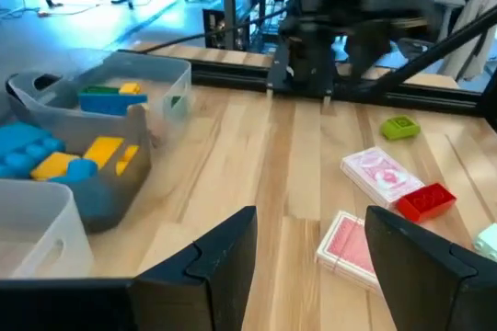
[request] Is the tool tip left of the yellow brick @ (52, 168)? (yes/no)
[reply] no
[request] Is the tool tip left of the green brick @ (400, 128)? (yes/no)
[reply] yes
